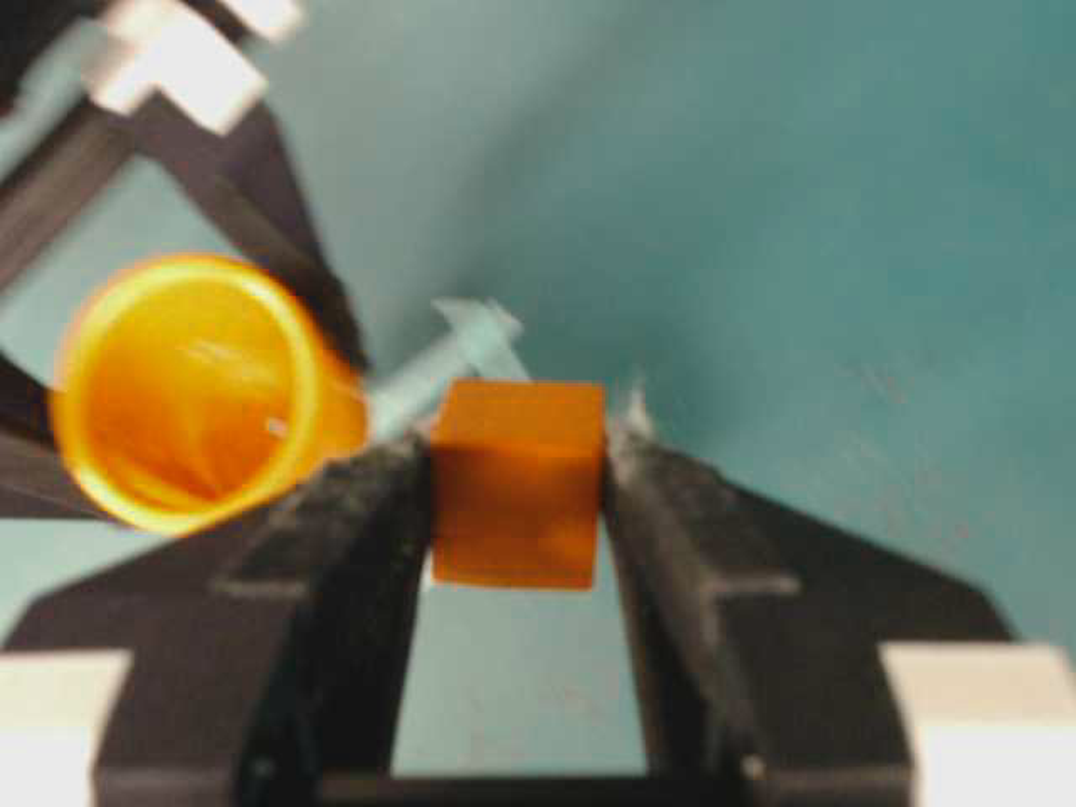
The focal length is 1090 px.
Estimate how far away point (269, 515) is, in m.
0.11
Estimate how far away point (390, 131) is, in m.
0.34
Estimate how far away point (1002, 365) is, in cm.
27.0
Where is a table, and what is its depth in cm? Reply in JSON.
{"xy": [807, 202], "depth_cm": 29.2}
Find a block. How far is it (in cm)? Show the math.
Location: (516, 483)
Edge pixels: (512, 587), (521, 382)
Size in pixels = √((521 - 512)² + (587 - 382)²) = 205 px
Actual size ≈ 2.9 cm
Depth = focal length · actual size / size in pixels = 1090 · 2.9 / 205 = 15.4 cm
